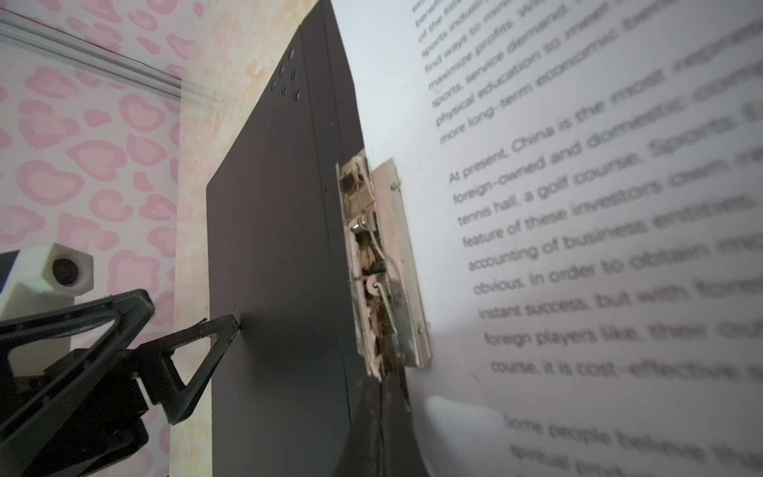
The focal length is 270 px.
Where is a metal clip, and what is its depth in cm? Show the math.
Pixel: (390, 323)
Edge pixels: (359, 153), (396, 364)
Span in the image = √((396 - 359)² + (364 - 153)²) = 214 px
Real span ≈ 8.1 cm
Depth = focal length · real span / span in the image = 270 · 8.1 / 214 = 10.2 cm
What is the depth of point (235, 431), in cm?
22.1
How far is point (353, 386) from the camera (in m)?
0.12
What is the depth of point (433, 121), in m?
0.09
